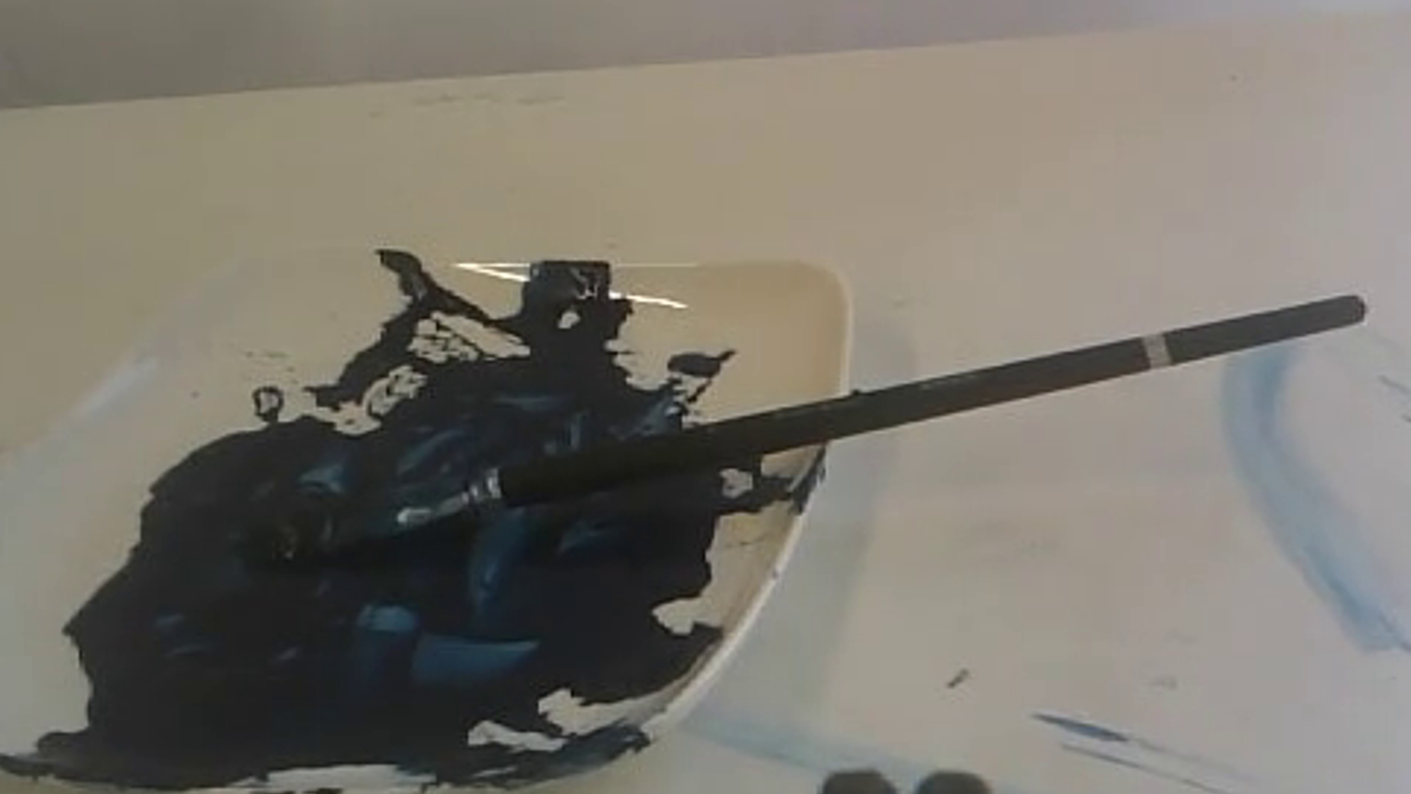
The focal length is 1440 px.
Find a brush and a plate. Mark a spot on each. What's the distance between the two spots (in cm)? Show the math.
Brush: at (736, 443), depth: about 39.9 cm
Plate: at (130, 648), depth: about 38.0 cm
Gap in the image plane: about 16.5 cm
Depth gap = 39.9 - 38.0 = 1.9 cm
Distance = sqrt(gap in the image plane^2 + depth gap^2) = sqrt(16.5^2 + 1.9^2) = 16.6 cm
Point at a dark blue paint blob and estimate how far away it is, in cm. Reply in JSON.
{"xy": [232, 666], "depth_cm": 37.1}
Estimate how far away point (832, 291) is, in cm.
46.1
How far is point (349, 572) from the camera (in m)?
0.398
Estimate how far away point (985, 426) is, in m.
0.443
